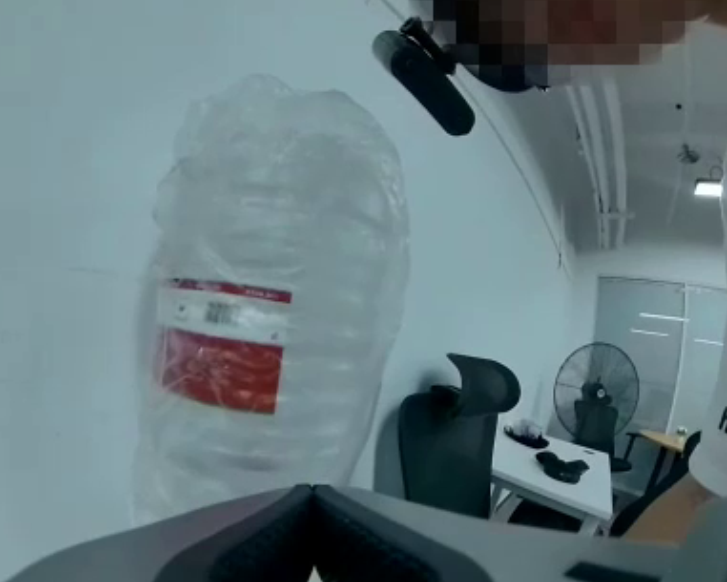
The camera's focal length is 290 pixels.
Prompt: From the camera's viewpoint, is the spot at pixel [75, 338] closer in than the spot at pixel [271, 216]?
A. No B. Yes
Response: A

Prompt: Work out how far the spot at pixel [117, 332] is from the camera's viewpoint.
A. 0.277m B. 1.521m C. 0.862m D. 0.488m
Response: A

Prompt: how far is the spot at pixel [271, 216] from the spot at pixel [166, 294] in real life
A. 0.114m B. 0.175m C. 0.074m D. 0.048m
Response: A

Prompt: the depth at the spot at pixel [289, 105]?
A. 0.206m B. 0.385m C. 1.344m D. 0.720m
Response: A

